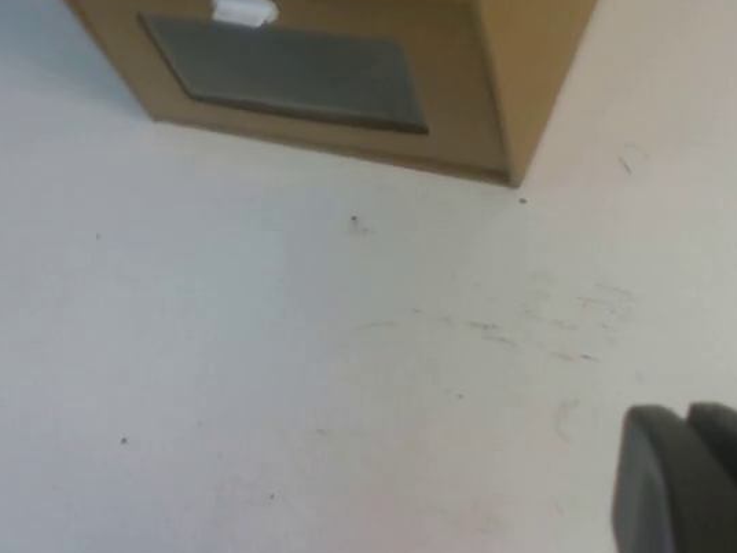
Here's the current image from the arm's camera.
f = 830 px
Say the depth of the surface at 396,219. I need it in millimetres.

Depth: 516 mm.

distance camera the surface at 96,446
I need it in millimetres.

Depth: 486 mm.

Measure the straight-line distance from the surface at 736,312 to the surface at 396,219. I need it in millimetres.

~199 mm

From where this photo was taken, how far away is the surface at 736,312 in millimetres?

The surface at 736,312 sits about 419 mm away.

